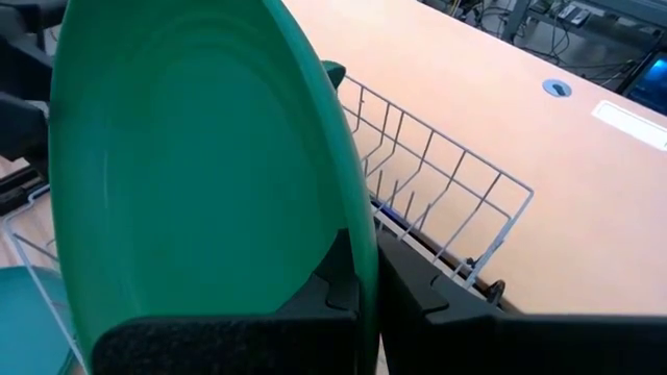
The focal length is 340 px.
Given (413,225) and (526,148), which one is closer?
(413,225)

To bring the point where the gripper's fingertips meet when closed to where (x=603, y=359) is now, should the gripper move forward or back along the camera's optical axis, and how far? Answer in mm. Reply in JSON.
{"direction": "back", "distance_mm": 73}

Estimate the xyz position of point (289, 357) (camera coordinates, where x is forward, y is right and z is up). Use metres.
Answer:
(0.036, -0.005, -0.018)

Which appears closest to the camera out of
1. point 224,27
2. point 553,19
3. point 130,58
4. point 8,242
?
point 224,27

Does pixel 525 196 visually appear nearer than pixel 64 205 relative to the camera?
No

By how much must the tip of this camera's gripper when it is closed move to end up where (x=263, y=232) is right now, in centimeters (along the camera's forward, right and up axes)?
(4.4, -4.5, -0.1)

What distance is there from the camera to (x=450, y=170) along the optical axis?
72.4 cm

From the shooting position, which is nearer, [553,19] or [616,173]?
[616,173]

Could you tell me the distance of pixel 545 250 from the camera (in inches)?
24.40

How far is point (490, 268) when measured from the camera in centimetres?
59.4

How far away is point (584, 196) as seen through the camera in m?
0.70

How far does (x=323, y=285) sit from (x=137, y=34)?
0.572 ft

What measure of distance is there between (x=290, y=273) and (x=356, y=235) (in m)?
0.07

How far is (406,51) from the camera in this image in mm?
995

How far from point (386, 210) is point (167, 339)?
61.7 centimetres

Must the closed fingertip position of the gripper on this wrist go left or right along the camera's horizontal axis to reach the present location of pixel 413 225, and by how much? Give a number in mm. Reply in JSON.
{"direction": "right", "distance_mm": 126}

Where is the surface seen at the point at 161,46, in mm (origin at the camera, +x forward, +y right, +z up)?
(168, -89, 72)

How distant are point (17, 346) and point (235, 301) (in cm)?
56.6

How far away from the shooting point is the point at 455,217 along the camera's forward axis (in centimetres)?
64.5

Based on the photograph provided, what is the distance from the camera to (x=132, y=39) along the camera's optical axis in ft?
0.57

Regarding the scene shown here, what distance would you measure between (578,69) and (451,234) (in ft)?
7.03

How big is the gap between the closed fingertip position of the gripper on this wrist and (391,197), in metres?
0.54

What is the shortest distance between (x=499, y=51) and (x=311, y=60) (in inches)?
44.26

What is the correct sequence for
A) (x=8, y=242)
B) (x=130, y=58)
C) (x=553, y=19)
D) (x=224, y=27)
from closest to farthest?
(x=224, y=27), (x=130, y=58), (x=8, y=242), (x=553, y=19)

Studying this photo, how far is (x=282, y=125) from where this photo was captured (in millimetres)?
140

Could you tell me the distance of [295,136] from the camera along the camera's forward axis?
0.14 metres

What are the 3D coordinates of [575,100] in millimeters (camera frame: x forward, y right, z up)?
(889, 631, 238)
